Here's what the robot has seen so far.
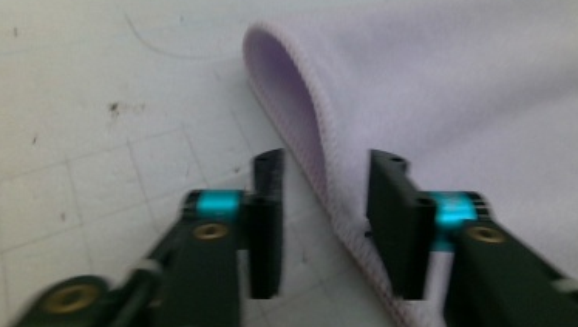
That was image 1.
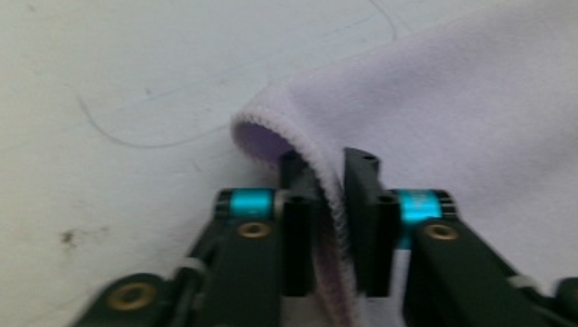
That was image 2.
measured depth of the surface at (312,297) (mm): 84
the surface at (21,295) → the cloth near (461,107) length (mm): 162
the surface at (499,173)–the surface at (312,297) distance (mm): 80
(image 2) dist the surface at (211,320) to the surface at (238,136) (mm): 57
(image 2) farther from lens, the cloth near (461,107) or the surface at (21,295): cloth near (461,107)
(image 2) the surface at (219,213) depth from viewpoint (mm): 77
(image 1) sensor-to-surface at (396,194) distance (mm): 77
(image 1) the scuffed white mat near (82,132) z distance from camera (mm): 119
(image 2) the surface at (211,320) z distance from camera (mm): 49
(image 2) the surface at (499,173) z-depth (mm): 115
